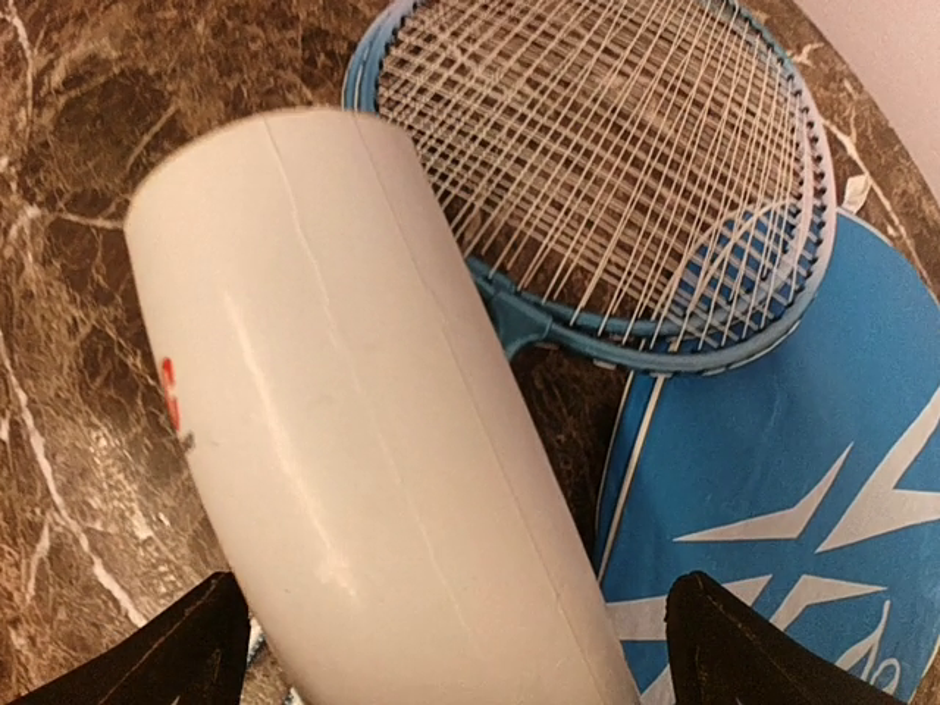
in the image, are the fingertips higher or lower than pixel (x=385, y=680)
higher
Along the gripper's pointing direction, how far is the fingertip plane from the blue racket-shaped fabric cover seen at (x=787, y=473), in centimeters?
6.1 centimeters
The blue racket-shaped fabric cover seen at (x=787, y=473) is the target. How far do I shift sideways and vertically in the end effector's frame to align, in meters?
0.124 meters right, 0.021 meters down
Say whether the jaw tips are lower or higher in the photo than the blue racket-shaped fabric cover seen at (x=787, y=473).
lower
